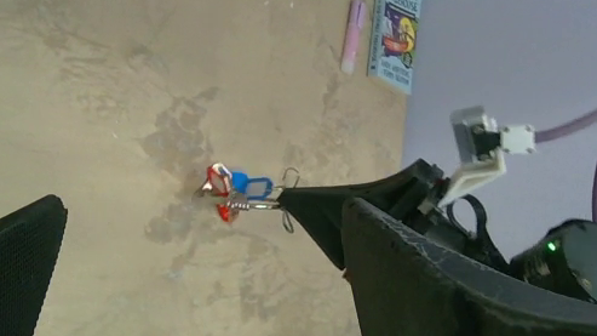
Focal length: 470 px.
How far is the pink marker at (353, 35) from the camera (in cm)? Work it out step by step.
Actual size ≈ 11.8 cm
Edge pixels: (348, 73), (359, 0)
Size in the image = √((359 - 348)² + (73 - 0)²) = 74 px
Depth = focal length × actual size / size in the image = 470 × 11.8 / 74 = 74.9 cm
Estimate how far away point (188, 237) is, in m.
0.49
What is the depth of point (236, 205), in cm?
52.5
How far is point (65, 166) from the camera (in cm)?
38.5
